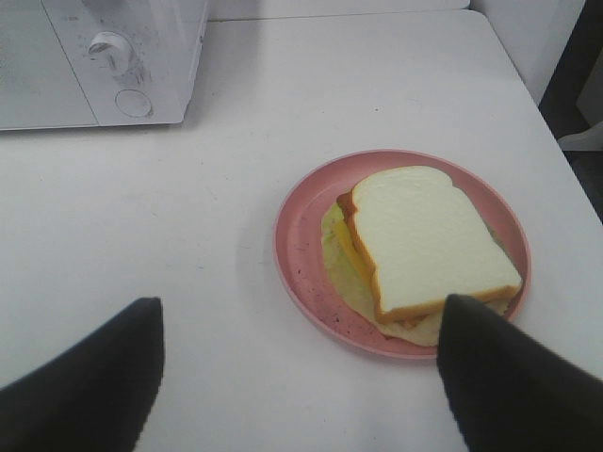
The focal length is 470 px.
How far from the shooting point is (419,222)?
0.375 metres

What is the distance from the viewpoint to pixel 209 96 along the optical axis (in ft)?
1.895

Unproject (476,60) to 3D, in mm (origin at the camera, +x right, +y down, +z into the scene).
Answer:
(225, -189, 611)

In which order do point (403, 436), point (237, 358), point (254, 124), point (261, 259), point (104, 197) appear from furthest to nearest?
point (254, 124) > point (104, 197) > point (261, 259) > point (237, 358) > point (403, 436)

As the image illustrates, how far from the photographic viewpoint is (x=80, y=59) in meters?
0.457

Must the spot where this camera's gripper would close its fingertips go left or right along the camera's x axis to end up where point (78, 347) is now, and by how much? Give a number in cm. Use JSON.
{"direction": "left", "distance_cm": 4.3}

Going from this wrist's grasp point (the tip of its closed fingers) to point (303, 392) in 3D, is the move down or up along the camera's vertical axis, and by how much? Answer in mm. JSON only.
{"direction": "down", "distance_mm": 102}

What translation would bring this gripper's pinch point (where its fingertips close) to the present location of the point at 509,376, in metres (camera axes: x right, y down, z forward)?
(0.038, 0.000, -0.033)

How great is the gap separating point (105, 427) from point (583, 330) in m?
0.382

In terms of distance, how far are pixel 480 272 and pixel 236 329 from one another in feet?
0.627

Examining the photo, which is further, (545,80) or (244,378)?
(545,80)

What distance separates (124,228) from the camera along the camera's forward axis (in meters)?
0.447

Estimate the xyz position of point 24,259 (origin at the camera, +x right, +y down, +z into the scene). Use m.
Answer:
(-0.249, 0.047, 0.428)

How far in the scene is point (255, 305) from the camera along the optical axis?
0.388m

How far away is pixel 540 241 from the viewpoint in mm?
424

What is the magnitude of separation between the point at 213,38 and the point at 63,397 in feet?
2.146

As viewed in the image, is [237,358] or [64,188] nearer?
[237,358]

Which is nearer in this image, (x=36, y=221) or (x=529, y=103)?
(x=36, y=221)

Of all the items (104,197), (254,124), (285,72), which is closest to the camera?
(104,197)

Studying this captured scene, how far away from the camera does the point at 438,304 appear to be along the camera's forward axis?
336 mm

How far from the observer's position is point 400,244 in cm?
36.3

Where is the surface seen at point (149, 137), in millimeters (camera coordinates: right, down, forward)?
(-171, -78, 531)

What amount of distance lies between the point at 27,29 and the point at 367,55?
0.391 m

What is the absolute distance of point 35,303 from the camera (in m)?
0.398

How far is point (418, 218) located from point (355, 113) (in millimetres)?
210

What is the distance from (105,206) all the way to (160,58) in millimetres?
154

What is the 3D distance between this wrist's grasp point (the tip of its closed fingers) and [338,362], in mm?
251
